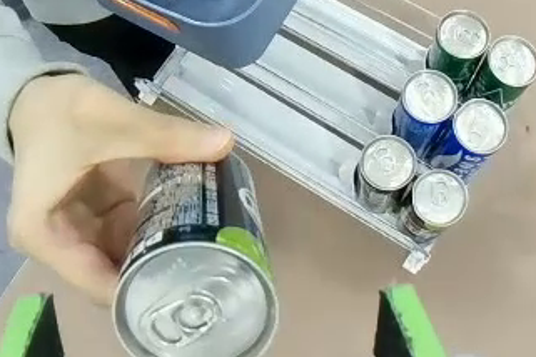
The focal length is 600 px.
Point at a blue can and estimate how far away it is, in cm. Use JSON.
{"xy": [426, 105], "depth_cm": 51.9}
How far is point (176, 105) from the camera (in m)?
0.712
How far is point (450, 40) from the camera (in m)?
0.536
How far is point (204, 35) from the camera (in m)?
0.443
